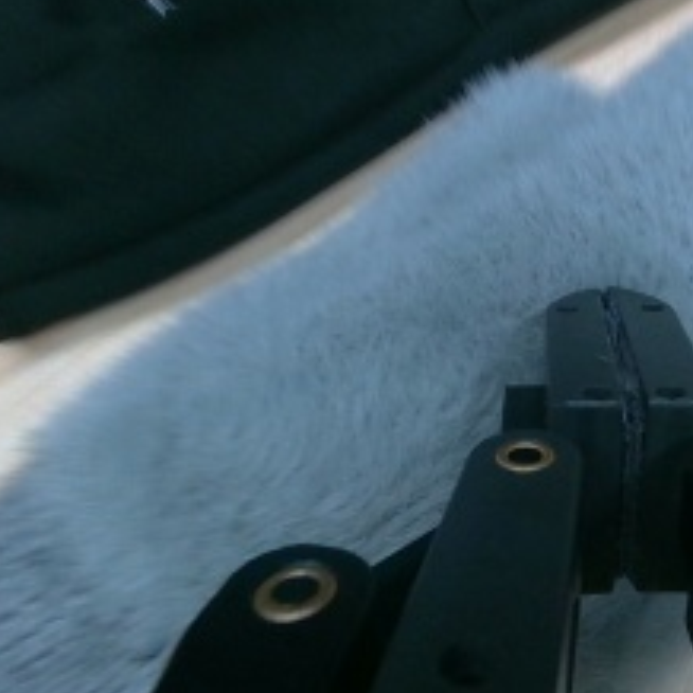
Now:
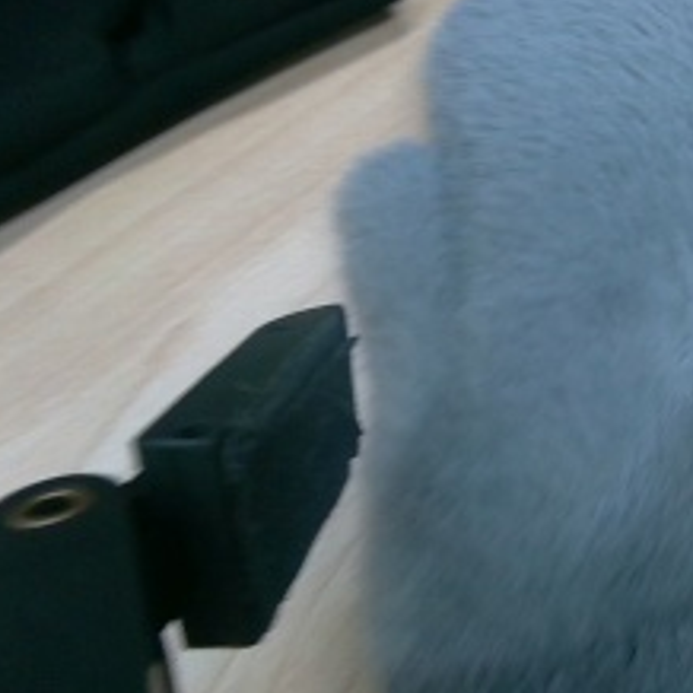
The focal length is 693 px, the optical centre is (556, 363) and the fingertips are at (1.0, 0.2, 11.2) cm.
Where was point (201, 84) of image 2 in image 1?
[544, 25]
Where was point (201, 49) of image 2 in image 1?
out of view
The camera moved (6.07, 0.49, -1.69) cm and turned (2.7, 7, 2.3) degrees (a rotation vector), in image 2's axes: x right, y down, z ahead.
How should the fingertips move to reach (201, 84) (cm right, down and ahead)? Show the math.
Same point in image 1: (544, 25)
Lens distortion: small
Without the rotation = (544, 25) rotated by (-2.7, -7, -2.3) degrees = (447, 64)
Disparity in x = 447 - 201 = 246 px
Pixels from centre = 447 - 556 = -109 px
Depth = (focal length * move right - pixels from centre * move ahead) / disparity = (693 * 6.07 - (-109) * (-1.69)) / 246 = (4206.51 - 184.21) / 246 = 4022.3 / 246 = 16.4 cm
Right of the camera = (x - centre x) * depth / focal length = (201 - 556) * 16.4 / 693 = -8.4 cm
Down from the camera = (y - centre y) * depth / focal length = (84 - 363) * 16.4 / 693 = -6.6 cm
From the fingertips = (right, down, depth) - fingertips = (-8.4, -6.6, 16.4) - (1.0, 0.2, 11.2) = (-9.4, -6.8, 5.2) cm
If I closed now, would that point be between the fingertips? no
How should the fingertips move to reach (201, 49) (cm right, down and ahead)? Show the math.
Same point in image 1: out of view, so can't triangulate
Depth ~ 16.3 cm
Right of the camera = (x - centre x) * depth / focal length = (201 - 556) * 16.3 / 693 = -8.3 cm
Down from the camera = (y - centre y) * depth / focal length = (49 - 363) * 16.3 / 693 = -7.4 cm
From the fingertips = (right, down, depth) - fingertips = (-8.3, -7.4, 16.3) - (1.0, 0.2, 11.2) = (-9.3, -7.6, 5.1) cm
If I closed now, would that point be between the fingertips? no
